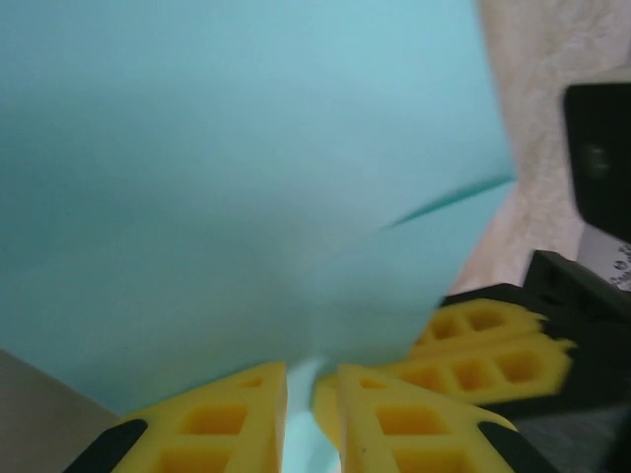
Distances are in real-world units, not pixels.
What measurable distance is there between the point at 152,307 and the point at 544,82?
26.2 centimetres

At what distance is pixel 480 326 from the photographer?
100 millimetres

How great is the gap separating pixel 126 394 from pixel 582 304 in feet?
0.363

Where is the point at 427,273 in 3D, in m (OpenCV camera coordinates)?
(0.028, 0.008, 0.092)

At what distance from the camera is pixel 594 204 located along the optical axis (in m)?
0.101

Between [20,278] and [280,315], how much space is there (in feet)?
0.161

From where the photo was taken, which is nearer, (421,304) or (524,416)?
(524,416)

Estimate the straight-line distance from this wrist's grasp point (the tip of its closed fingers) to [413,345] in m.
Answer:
0.026

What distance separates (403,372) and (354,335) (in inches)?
0.56

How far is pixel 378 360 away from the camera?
96mm

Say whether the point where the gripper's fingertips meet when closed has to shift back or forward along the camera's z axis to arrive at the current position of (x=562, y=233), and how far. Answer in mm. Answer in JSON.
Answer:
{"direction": "forward", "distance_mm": 301}

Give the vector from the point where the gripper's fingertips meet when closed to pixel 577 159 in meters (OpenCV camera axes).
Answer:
(0.070, -0.056, 0.008)

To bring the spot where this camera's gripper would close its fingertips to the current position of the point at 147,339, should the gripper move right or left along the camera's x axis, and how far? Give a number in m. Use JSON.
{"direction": "left", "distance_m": 0.033}

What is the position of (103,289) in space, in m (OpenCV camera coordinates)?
(-0.038, 0.009, 0.070)

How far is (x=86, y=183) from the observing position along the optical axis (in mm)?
64

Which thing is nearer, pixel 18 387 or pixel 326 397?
pixel 18 387

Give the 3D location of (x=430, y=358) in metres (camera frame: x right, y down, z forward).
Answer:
(0.028, 0.027, 0.089)

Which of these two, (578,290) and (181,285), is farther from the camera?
(578,290)

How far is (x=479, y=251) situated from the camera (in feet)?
0.730

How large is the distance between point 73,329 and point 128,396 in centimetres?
1.9

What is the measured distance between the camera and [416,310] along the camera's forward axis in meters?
0.093

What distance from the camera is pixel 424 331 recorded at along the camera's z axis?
0.328ft

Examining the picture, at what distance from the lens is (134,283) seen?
73mm

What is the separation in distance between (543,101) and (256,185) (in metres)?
0.242

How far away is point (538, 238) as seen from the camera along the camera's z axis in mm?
324
